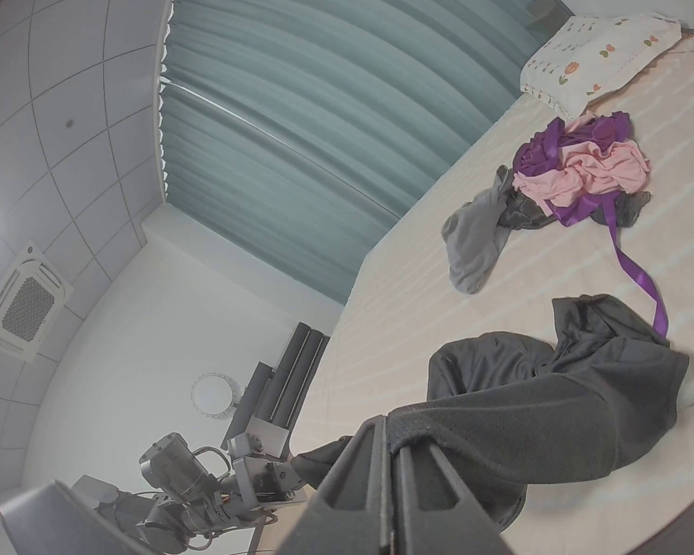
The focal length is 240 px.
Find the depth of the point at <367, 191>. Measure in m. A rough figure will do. 1.86 m.
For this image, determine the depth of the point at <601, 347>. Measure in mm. 172 mm.
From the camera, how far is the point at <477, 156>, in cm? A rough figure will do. 91 cm.
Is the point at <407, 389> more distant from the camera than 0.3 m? Yes.
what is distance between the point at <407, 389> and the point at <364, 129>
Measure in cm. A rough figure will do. 161 cm.
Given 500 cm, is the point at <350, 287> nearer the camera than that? Yes.
